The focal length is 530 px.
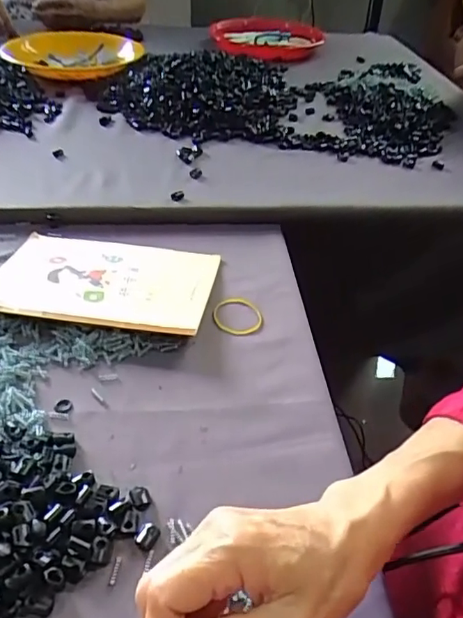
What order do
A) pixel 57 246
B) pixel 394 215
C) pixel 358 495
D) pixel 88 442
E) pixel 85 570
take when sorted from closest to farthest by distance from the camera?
pixel 358 495
pixel 85 570
pixel 88 442
pixel 57 246
pixel 394 215

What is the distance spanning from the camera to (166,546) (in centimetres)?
32.5

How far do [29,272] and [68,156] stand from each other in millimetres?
263

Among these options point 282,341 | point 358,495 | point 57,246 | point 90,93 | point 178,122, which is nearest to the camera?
point 358,495

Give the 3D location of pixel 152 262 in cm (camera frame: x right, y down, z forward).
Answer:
(-8.2, -4.9, 55.4)

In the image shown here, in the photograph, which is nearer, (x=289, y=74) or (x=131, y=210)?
(x=131, y=210)

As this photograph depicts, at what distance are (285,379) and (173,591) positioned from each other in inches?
9.53

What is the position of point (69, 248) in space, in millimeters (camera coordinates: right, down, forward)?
(-172, -65, 567)

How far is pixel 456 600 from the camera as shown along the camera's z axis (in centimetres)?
33.9

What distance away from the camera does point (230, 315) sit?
0.506m

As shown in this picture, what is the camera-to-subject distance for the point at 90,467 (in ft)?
1.209

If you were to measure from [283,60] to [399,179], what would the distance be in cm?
53.9

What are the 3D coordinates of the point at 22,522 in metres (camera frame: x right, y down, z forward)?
(-0.127, 0.130, 0.321)

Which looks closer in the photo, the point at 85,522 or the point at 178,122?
the point at 85,522

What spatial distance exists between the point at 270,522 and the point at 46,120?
30.12 inches

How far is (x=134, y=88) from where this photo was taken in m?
0.871

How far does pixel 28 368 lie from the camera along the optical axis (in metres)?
0.438

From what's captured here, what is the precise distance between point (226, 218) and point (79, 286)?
0.208 meters

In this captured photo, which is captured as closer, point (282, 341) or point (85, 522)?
point (85, 522)

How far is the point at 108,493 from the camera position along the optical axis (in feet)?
1.150

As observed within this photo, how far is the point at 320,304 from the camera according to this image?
2.390 feet

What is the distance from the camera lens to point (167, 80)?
2.795ft

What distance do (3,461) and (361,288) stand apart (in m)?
0.506
